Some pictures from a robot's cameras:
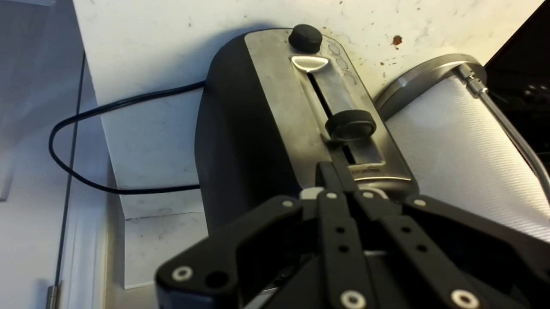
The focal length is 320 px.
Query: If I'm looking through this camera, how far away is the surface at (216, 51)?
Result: Roughly 306 mm.
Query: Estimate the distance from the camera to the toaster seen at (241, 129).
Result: Roughly 240 mm.
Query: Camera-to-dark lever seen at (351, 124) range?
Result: Roughly 209 mm.
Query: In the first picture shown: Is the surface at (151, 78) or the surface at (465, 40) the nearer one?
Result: The surface at (151, 78).
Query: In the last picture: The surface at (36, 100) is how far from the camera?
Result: Roughly 633 mm.
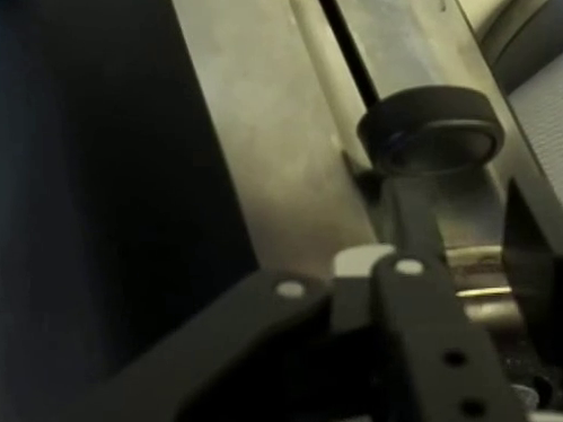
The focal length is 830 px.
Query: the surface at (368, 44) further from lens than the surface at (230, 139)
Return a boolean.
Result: True
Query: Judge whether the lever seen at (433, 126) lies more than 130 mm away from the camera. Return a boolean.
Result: True
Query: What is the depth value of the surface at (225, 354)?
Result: Roughly 107 mm.
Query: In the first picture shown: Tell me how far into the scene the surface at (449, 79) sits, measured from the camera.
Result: Roughly 403 mm.
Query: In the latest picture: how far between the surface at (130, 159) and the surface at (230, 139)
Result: Roughly 26 mm.
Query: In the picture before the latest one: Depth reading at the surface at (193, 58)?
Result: Roughly 305 mm.
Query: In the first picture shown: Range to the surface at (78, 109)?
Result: Roughly 648 mm.
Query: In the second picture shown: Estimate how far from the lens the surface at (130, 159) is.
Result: Roughly 188 mm.
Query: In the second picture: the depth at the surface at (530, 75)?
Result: Roughly 403 mm.
